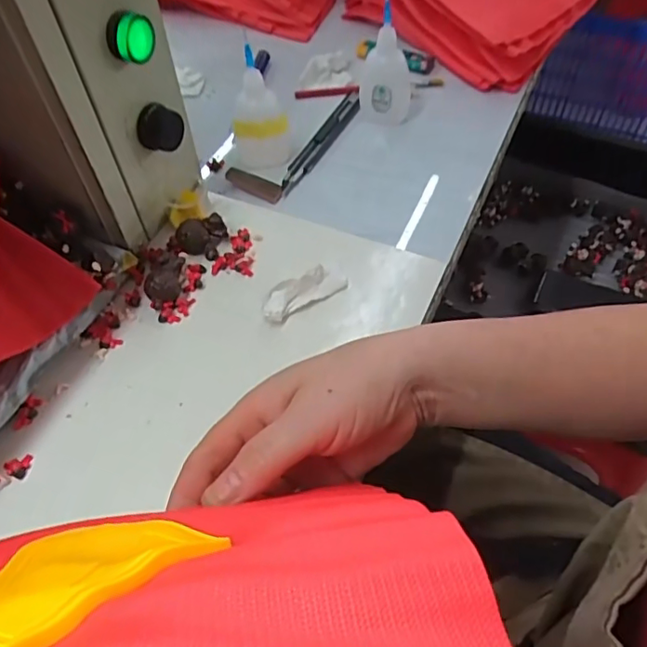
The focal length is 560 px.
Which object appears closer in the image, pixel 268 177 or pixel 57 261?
pixel 57 261

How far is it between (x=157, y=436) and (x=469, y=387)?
19.2cm

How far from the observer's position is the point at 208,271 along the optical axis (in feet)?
1.388

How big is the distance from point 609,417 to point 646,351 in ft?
0.139

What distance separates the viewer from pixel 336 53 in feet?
1.861

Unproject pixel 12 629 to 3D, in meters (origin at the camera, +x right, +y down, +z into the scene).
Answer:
(-0.079, 0.078, 0.144)

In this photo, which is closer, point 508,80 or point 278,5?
point 508,80

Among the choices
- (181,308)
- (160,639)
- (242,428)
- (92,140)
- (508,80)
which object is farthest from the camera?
(508,80)

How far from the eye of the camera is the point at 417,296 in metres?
0.409

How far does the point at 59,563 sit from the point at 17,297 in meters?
0.258

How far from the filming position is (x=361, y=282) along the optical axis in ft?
1.345

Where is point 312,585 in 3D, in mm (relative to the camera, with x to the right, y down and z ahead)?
(-3, 74, 160)

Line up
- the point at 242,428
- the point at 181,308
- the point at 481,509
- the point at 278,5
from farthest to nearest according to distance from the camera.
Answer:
the point at 278,5
the point at 481,509
the point at 181,308
the point at 242,428

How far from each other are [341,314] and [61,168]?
21.0cm

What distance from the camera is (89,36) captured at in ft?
1.069

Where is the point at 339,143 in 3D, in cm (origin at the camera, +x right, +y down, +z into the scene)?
(1.4, -16.0, 50.2)

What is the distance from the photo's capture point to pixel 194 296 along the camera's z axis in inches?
16.11

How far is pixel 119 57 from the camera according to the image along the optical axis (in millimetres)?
346

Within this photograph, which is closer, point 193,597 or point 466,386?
point 193,597

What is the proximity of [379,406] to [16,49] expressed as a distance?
0.880 feet

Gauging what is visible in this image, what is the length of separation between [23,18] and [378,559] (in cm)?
30.3

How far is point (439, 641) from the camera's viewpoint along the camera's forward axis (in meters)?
0.148

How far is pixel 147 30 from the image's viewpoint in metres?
0.345
